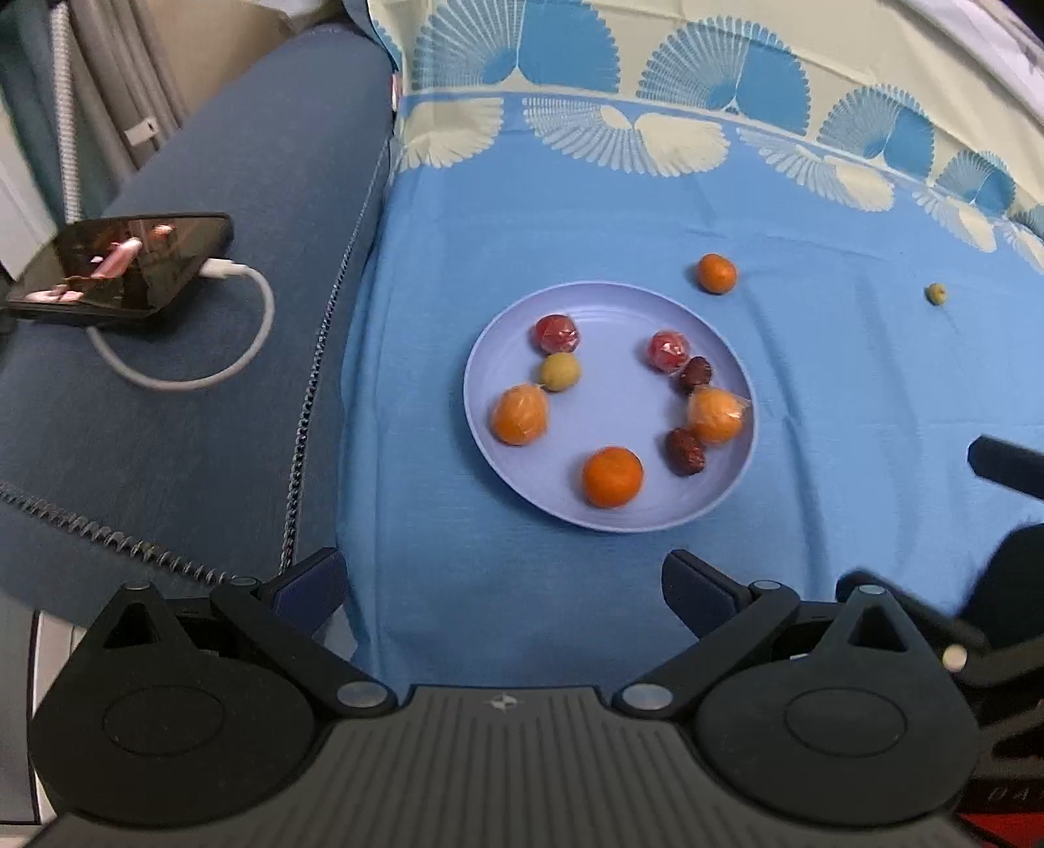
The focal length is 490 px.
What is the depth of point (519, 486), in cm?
29.8
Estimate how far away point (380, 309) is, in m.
0.368
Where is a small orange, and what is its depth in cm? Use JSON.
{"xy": [716, 272], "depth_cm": 38.6}
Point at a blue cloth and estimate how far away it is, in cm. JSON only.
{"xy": [849, 392], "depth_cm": 33.8}
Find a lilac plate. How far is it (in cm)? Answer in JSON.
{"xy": [483, 366], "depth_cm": 33.3}
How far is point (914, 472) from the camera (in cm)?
29.8
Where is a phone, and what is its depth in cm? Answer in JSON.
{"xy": [124, 268], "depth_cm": 18.0}
